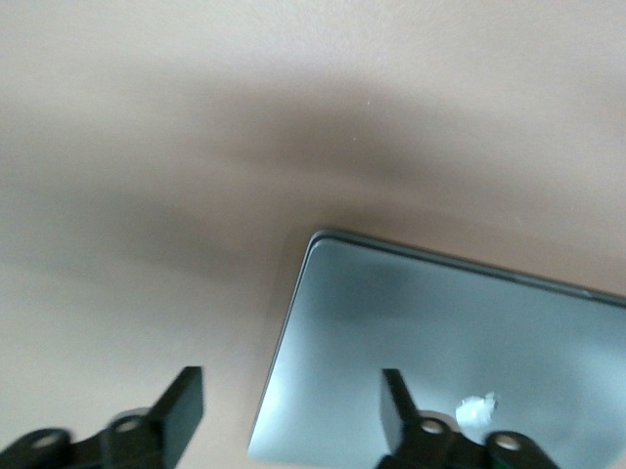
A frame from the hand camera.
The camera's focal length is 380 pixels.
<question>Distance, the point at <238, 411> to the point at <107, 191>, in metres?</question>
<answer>0.183 meters</answer>
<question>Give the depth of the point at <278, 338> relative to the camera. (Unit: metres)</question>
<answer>0.248 meters</answer>
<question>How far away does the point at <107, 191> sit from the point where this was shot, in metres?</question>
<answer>0.196 meters</answer>
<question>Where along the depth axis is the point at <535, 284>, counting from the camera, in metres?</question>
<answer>0.233 meters</answer>
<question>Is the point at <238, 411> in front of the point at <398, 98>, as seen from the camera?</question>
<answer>No</answer>
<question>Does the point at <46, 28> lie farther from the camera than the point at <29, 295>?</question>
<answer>No</answer>
